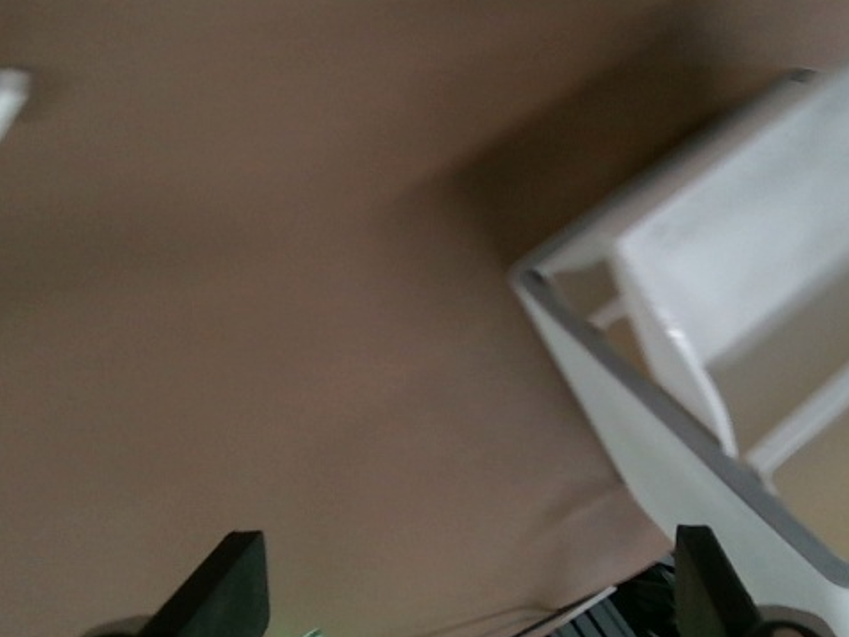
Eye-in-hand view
Could you estimate how far the drawer at (x=780, y=255) is from the fingertips of the gripper in metres? Reply in plain English.
The drawer at (x=780, y=255) is located 0.311 meters from the end effector's fingertips.
